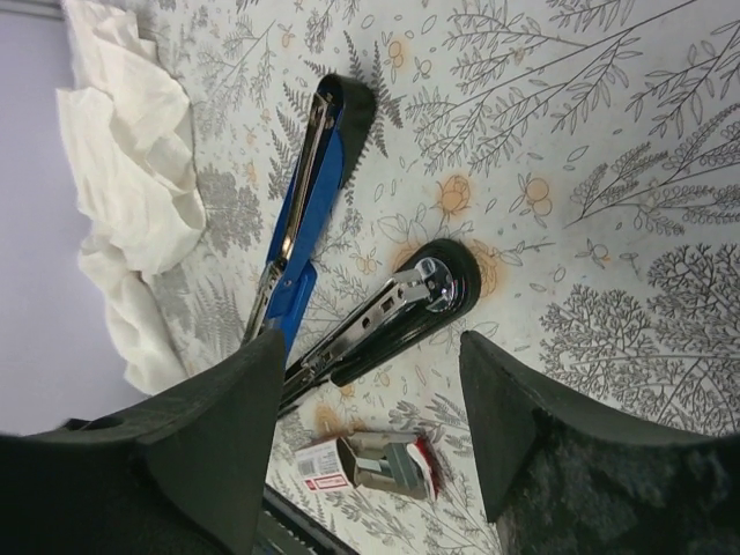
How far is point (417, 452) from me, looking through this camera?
27.4 cm
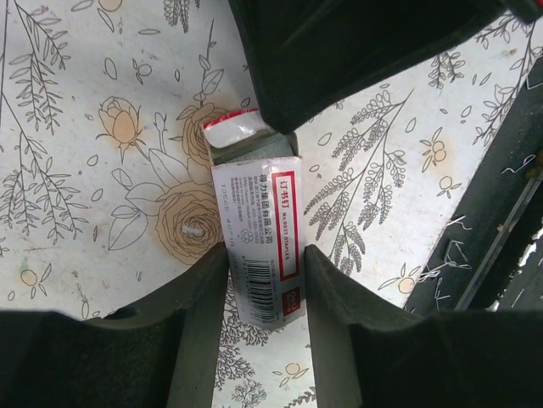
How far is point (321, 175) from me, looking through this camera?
14.5 cm
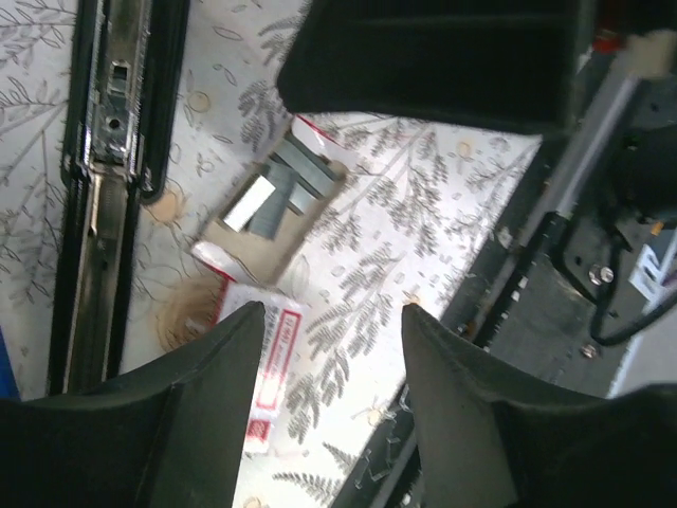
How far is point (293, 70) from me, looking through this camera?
11.4 cm
